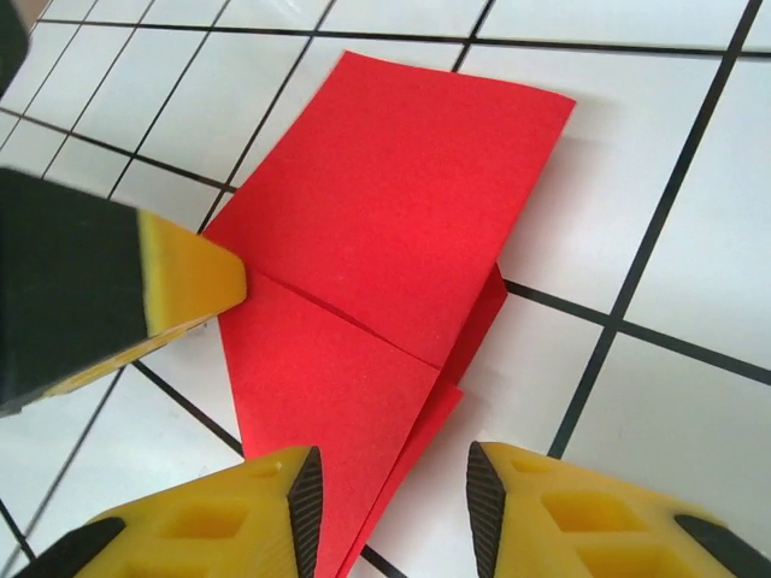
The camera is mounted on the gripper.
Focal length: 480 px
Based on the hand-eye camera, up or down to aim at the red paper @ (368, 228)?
up

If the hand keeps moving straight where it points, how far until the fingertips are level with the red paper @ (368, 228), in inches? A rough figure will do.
4

